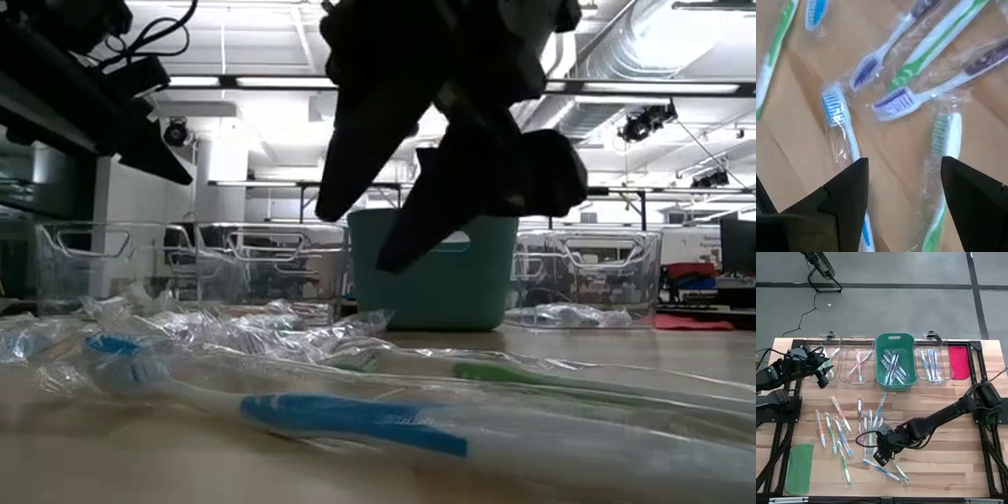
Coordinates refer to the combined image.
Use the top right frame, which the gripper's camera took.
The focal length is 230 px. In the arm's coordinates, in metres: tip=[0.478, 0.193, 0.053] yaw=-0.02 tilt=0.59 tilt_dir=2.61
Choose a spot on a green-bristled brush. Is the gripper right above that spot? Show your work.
Green-bristled brush: pixel (941, 147)
Spot straight below the gripper: (940, 148)
Error right in the picture ≈ 0.001 m
Error up in the picture ≈ 0.001 m
Picture right, in the arm's axes = (cos(yaw), sin(yaw)) = (cos(-0.02), sin(-0.02)) = (1.000, -0.020)
Picture up, in the arm's axes = (-sin(yaw), cos(yaw)) = (0.020, 1.000)
Move = error right · picture right + error up · picture up = 0.001 · (1.000, -0.020) + 0.001 · (0.020, 1.000) = (0.001, 0.001) m
Target = tip + move = (0.478, 0.193) + (0.001, 0.001) = (0.479, 0.194) m
Length of the move = √(0.001² + 0.001²) = 0.001 m
Lined up (within 0.02 m)? 0.001 < 0.02, so yes
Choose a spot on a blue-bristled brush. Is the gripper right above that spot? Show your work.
Blue-bristled brush: pixel (839, 109)
Spot straight below the gripper: (940, 148)
Error right in the picture ≈ -0.077 m
Error up in the picture ≈ 0.025 m
Picture right, in the arm's axes = (cos(yaw), sin(yaw)) = (cos(-0.02), sin(-0.02)) = (1.000, -0.020)
Picture up, in the arm's axes = (-sin(yaw), cos(yaw)) = (0.020, 1.000)
Move = error right · picture right + error up · picture up = -0.077 · (1.000, -0.020) + 0.025 · (0.020, 1.000) = (-0.076, 0.027) m
Target = tip + move = (0.478, 0.193) + (-0.076, 0.027) = (0.402, 0.220) m
Length of the move = √((-0.076)² + 0.027²) = 0.081 m
Lined up (within 0.02 m)? 0.081 ≥ 0.02, so no
